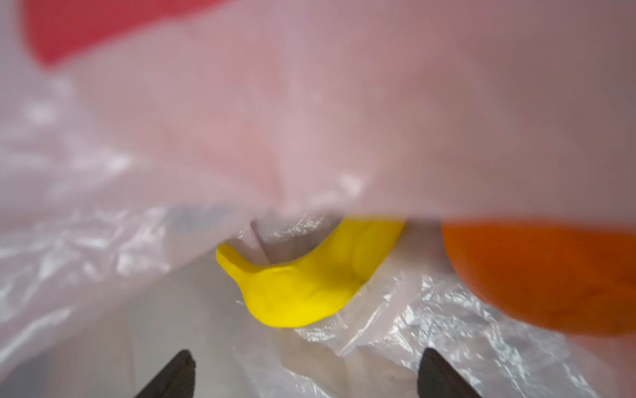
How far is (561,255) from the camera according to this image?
8.8 cm

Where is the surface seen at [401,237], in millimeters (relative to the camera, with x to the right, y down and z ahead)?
(44, 19, 152)

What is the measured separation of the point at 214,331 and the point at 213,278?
0.037 metres

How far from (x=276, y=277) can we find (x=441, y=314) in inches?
3.41

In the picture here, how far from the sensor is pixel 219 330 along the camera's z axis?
0.201m

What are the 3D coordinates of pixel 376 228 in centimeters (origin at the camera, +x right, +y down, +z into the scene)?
(2.5, 1.2, 12.4)

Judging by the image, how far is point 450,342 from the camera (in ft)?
0.483

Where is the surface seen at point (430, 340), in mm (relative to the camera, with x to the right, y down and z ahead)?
(58, 69, 150)

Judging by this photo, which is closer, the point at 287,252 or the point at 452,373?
the point at 452,373

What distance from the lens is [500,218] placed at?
0.095m

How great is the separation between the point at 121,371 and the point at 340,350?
0.208 meters

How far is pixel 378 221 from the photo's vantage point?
125mm

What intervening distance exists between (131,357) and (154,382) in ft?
0.704

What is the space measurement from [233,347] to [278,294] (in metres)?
0.083

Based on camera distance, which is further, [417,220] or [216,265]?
[216,265]

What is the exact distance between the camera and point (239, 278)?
16.3 cm

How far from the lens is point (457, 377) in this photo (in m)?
0.079

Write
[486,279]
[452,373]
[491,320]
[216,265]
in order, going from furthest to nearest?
[216,265]
[491,320]
[486,279]
[452,373]

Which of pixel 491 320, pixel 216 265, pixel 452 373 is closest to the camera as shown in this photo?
pixel 452 373

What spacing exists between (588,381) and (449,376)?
0.325 feet

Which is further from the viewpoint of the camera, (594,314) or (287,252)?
(287,252)

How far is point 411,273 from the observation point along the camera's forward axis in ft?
0.498

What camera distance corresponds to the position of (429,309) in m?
0.150
